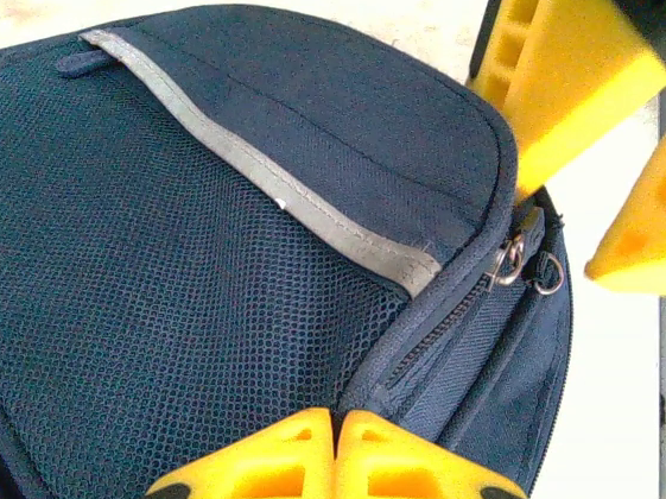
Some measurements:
Not the pixel distance, the real one: how far is point (581, 26) from point (634, 77)? -> ~2.6 centimeters.
closer one? point (565, 156) / point (51, 428) -> Point (51, 428).
Could you tell me how far apart point (513, 380) and point (565, 156) really are? -> ~7.1 centimeters.
What distance separates point (543, 248) from the camera? -> ~13.9 centimeters.
